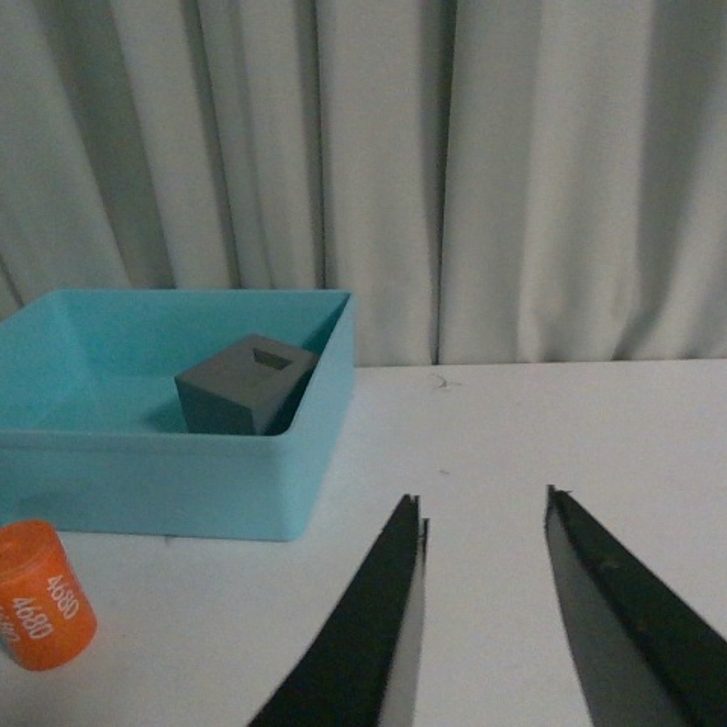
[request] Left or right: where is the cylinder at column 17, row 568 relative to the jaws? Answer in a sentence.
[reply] For alignment with the cylinder at column 17, row 568, the direction of travel is left.
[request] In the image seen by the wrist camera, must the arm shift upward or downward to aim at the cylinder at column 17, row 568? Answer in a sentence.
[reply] In the camera picture, the jaws need to travel toward the cylinder at column 17, row 568 by going down.
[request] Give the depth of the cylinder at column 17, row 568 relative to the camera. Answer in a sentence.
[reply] The estimated depth of the cylinder at column 17, row 568 from the camera is 32.2 cm.
